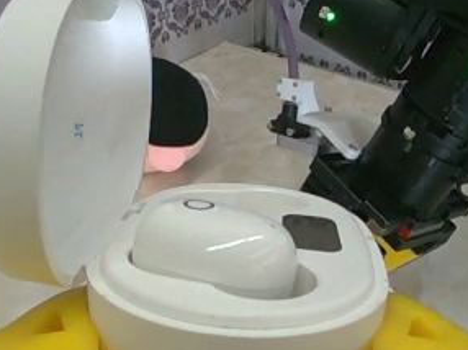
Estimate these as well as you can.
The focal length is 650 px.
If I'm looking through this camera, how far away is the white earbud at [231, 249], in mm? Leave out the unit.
76
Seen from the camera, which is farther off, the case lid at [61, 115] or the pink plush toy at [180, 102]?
pink plush toy
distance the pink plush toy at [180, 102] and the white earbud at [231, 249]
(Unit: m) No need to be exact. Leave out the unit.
0.50
